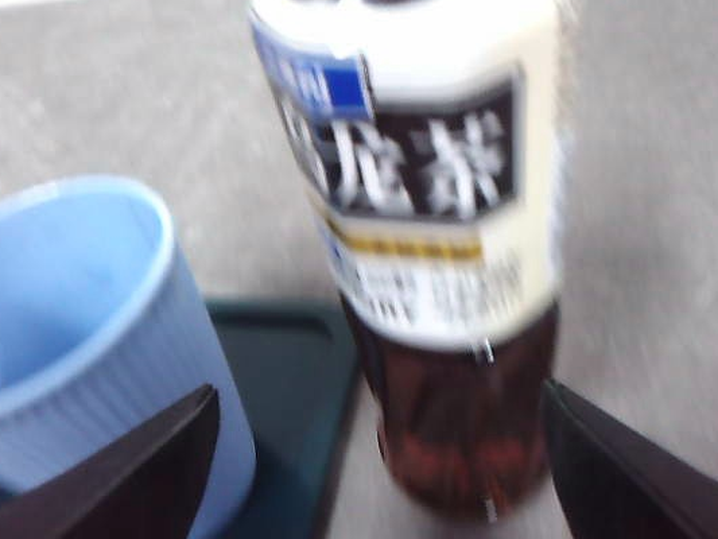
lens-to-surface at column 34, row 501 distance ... 0.081 metres
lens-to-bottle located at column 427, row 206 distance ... 0.100 metres
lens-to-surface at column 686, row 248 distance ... 0.260 metres
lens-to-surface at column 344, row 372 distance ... 0.244 metres
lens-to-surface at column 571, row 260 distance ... 0.268 metres
